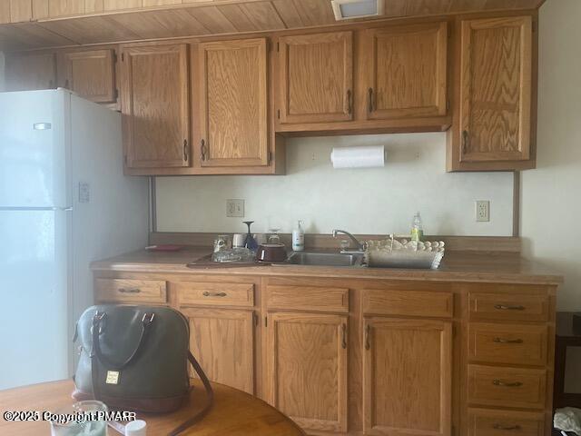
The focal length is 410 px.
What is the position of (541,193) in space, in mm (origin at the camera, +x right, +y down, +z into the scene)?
(1350, -134, 2230)

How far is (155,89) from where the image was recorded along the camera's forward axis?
2352 mm

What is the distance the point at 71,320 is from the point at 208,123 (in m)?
1.22

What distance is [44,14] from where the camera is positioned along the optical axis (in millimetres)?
2104

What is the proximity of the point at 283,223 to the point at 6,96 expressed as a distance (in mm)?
1553

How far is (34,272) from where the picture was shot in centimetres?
198

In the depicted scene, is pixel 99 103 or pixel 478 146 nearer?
pixel 478 146

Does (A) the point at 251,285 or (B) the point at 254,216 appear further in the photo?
(B) the point at 254,216

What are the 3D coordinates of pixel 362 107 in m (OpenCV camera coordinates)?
(0.37, -0.57, 2.14)

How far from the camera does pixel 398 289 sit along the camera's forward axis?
1873 millimetres

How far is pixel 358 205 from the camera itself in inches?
97.4

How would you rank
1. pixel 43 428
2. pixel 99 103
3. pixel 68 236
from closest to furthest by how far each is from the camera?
pixel 43 428, pixel 68 236, pixel 99 103

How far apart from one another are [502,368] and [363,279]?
2.29ft

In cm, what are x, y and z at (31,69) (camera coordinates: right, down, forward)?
(-153, -88, 245)

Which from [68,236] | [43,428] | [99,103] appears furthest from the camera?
[99,103]

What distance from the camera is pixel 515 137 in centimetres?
201

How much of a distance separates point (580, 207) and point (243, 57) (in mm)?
1965

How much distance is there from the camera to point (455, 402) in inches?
73.5

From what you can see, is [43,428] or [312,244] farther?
[312,244]

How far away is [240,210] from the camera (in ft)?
8.59

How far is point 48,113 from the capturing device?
1927mm

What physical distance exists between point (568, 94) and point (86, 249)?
263 centimetres

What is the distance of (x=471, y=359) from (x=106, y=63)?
8.07 ft
